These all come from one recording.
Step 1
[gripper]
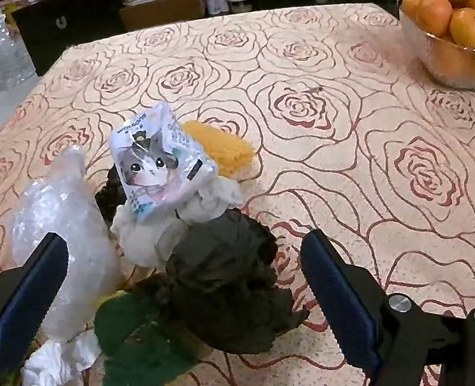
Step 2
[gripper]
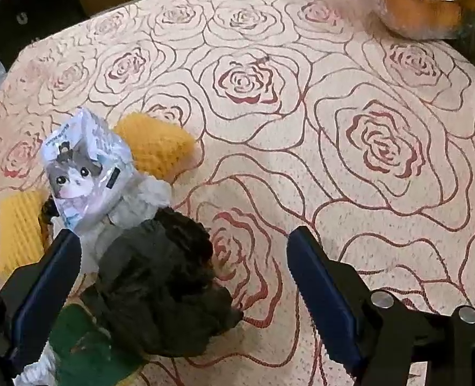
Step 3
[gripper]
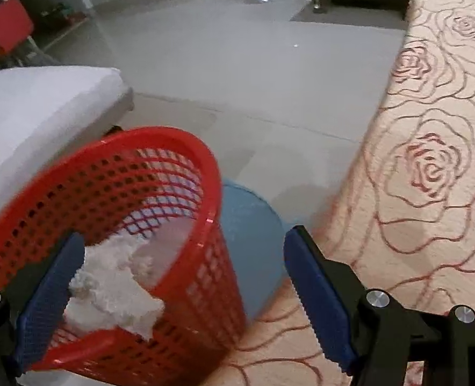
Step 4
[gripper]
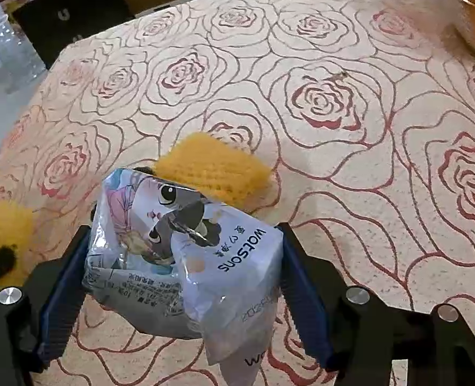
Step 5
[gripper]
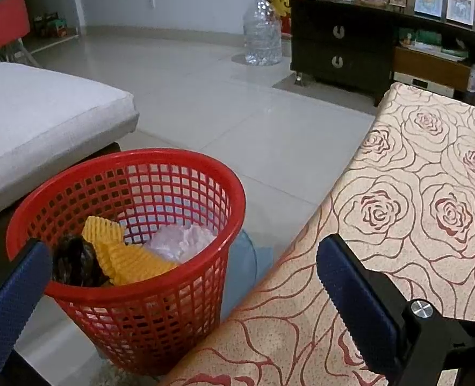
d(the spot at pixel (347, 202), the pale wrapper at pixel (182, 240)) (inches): 7
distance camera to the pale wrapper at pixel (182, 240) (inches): 13
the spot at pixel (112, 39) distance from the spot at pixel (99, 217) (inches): 115
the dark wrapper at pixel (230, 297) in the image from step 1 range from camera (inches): 6
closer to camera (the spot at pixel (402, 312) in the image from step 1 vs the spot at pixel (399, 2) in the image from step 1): spot at pixel (402, 312) in the image from step 1
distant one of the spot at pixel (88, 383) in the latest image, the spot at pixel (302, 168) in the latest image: spot at pixel (302, 168) in the latest image
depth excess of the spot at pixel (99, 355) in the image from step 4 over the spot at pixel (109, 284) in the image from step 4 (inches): 3
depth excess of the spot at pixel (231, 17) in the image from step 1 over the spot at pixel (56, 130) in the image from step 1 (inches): 8
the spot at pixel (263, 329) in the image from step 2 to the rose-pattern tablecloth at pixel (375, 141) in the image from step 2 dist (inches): 6
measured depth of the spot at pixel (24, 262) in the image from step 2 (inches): 8
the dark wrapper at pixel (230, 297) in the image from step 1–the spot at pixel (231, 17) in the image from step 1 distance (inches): 21
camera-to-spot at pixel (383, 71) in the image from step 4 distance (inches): 11
